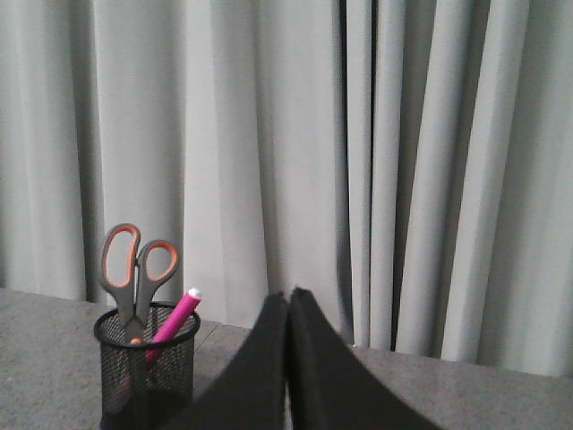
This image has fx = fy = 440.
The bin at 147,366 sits 0.367m from the camera.
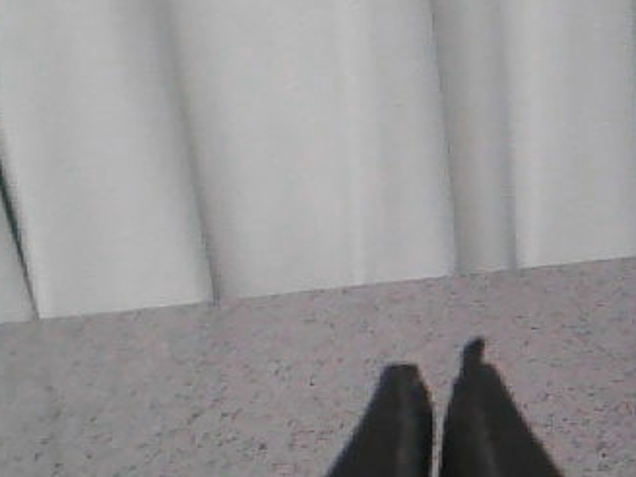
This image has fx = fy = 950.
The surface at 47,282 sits 0.618m from the camera.
